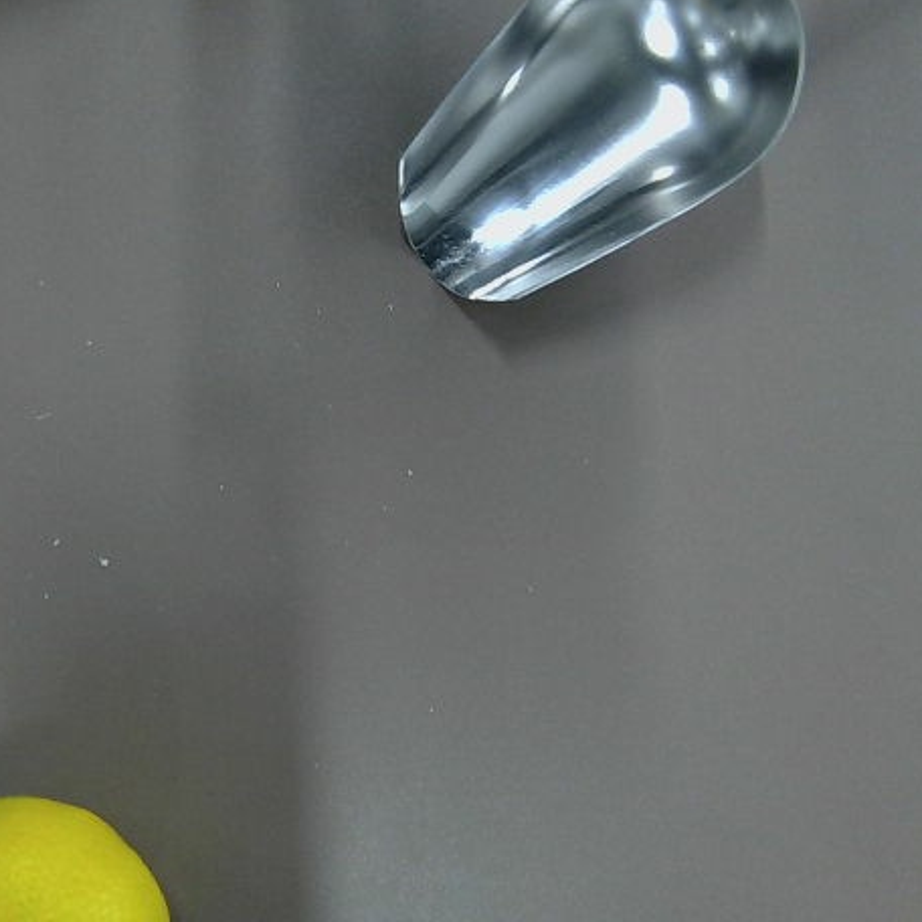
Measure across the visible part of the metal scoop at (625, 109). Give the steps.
Physical span ~ 9.5 cm
Edge pixels: (517, 14), (719, 191)
Span in the image = sqrt((719 - 517)**2 + (191 - 14)**2) = 269 px
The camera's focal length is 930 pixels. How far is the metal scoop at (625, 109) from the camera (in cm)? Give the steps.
Distance from the camera = focal length * physical span / span in the image = 930 * 9.5 / 269 = 32.8 cm
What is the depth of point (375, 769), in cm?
33.8
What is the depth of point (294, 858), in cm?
33.6
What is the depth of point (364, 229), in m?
0.354
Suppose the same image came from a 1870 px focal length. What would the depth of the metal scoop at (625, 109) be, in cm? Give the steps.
Distance from the camera = focal length * physical span / span in the image = 1870 * 9.5 / 269 = 66.0 cm
